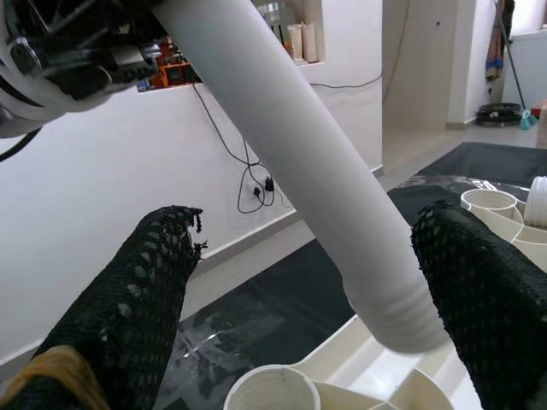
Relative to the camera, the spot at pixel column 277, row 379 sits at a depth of 18.5 cm.
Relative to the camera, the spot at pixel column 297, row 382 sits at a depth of 18.1 cm.
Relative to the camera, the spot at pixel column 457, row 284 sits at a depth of 7.6 cm.
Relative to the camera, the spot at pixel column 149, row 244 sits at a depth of 7.6 cm.
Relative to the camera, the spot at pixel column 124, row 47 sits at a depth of 13.7 cm.
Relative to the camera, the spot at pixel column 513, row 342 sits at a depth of 6.2 cm.
